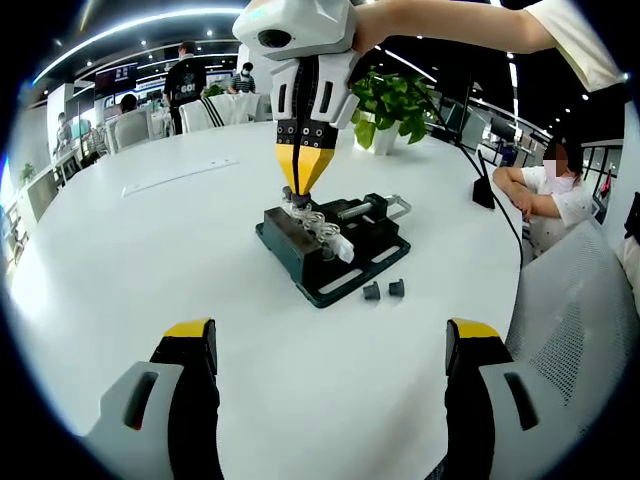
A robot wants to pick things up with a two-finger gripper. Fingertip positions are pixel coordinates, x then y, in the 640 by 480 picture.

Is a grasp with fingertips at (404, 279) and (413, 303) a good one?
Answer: No

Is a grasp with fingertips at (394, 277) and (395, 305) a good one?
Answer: Yes

